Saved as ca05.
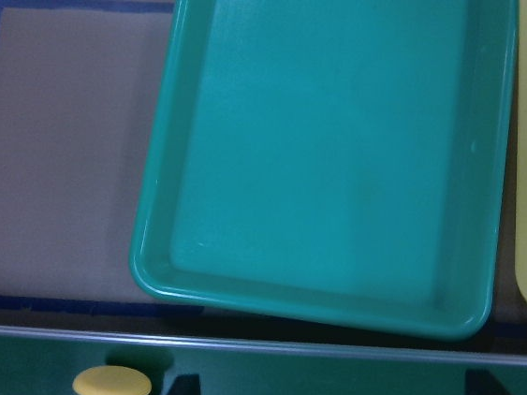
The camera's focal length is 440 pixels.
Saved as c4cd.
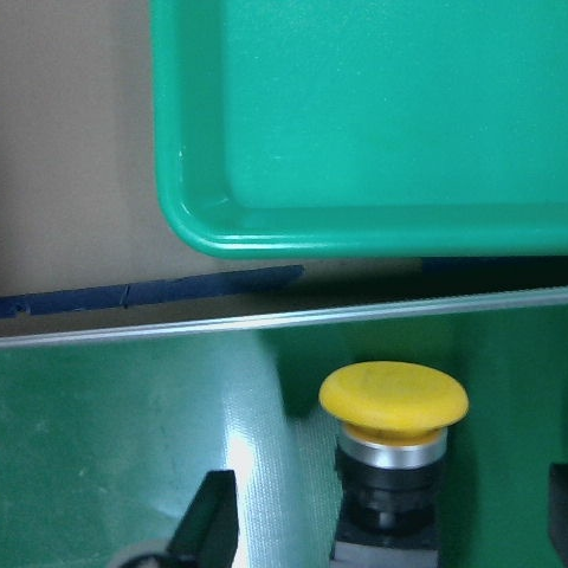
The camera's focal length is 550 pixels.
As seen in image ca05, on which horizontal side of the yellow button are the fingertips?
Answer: right
